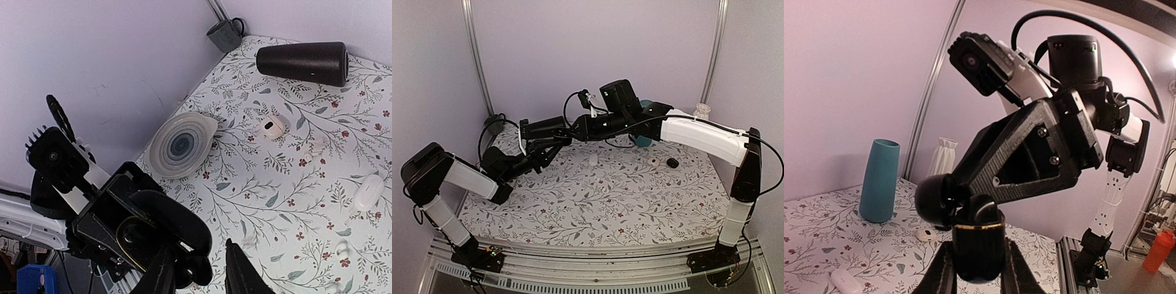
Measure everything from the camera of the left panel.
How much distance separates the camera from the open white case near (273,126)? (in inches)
That's 15.8 inches.

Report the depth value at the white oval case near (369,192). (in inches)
Roughly 9.7 inches.

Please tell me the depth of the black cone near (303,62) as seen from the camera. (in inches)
The depth is 14.8 inches.

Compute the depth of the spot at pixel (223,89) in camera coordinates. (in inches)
Close to 22.2 inches.

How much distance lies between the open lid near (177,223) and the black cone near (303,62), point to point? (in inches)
They're about 16.6 inches apart.

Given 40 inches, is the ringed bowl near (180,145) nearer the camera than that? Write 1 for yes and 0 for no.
1

